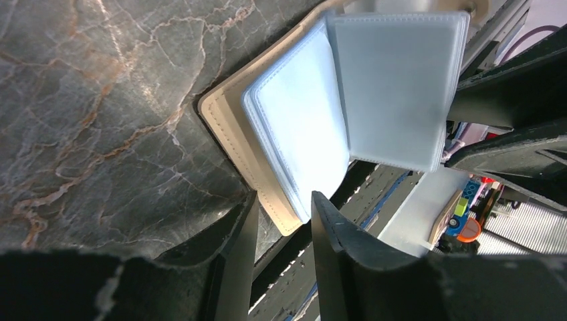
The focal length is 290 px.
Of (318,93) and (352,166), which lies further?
(352,166)

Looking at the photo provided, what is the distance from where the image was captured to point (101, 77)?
8.4cm

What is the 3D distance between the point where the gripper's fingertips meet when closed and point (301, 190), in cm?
1.2

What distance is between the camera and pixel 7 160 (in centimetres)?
7.6

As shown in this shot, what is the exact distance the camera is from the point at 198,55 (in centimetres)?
10.3

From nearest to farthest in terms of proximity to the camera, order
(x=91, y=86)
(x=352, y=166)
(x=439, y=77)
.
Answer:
(x=91, y=86), (x=439, y=77), (x=352, y=166)

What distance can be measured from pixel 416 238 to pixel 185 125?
525mm

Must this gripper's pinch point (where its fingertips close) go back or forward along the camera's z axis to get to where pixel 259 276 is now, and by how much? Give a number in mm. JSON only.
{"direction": "forward", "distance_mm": 50}

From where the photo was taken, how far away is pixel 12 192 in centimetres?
7.9

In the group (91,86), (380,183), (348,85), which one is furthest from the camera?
(380,183)

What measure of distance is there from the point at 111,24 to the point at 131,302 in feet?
0.262

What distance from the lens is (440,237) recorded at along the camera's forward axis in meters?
0.753

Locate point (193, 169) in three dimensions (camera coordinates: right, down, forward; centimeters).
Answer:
(-3.9, 0.3, 12.0)

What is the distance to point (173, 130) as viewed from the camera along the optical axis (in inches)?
4.20

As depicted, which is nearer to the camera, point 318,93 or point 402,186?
point 318,93

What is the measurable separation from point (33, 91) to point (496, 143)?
0.553 ft

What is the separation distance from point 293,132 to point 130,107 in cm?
7.0

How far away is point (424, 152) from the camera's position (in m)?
0.161

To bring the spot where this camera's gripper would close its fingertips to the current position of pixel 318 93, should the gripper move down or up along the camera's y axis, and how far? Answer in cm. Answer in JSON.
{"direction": "up", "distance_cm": 5.2}

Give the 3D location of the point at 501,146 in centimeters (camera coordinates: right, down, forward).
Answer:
(9.5, -0.7, 12.8)

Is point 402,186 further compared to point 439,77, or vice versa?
point 402,186

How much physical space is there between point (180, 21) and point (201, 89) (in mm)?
24

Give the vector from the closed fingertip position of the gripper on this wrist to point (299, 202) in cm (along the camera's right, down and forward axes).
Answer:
(0.8, 0.4, 0.9)

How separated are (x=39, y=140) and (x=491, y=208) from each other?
11.279ft

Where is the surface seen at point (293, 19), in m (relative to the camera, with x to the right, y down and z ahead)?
(0.002, -0.064, 0.129)

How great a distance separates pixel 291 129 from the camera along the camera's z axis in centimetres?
13.5

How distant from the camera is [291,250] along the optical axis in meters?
0.216
